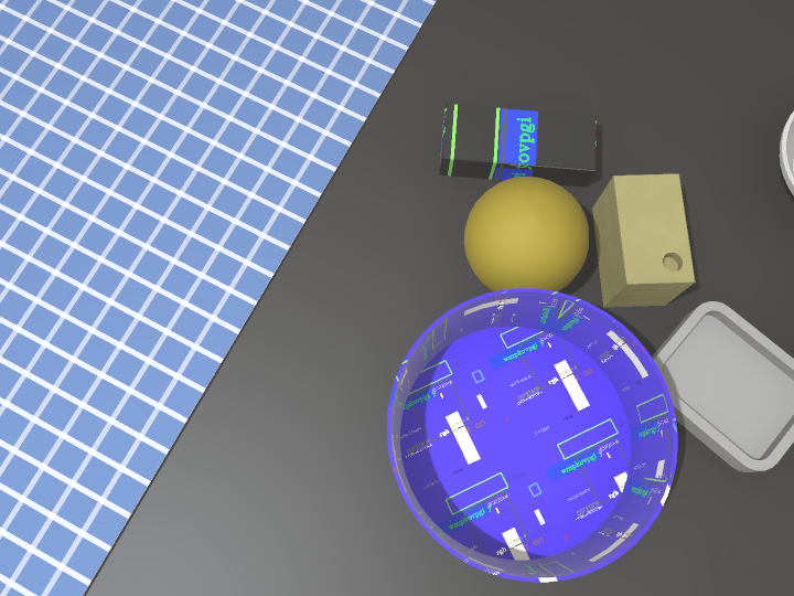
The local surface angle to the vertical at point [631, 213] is 90 deg.
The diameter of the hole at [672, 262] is 1 centimeter.
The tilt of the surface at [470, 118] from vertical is 90 deg.
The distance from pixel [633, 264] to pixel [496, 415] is 11 centimeters.
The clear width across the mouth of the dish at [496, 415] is 14 centimeters.
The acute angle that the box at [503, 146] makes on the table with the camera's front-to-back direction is 87 deg.
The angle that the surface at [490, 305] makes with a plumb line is 5 deg.
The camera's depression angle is 74 deg.
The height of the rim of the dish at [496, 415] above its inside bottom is 5 centimeters.
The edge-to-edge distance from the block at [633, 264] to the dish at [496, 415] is 2 centimeters.
